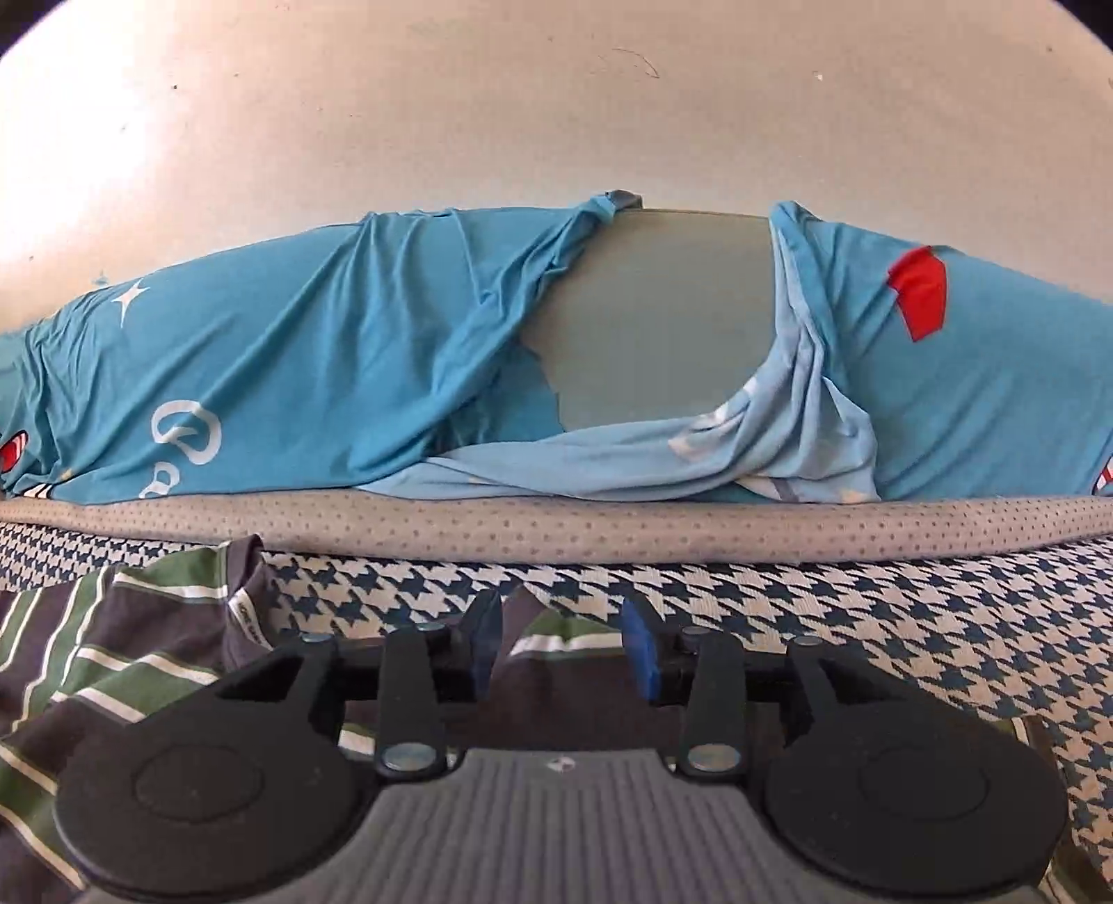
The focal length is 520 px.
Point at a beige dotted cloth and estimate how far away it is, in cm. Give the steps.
Pixel: (330, 522)
Opposite edges: (556, 499), (556, 564)
Apparent size = 564 - 499 = 65 px
Real size ~ 3.2 cm
Depth = focal length * real size / apparent size = 520 * 3.2 / 65 = 25.6 cm
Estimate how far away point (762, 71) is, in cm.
25.1
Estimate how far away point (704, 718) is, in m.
0.06
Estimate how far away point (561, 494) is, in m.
0.26
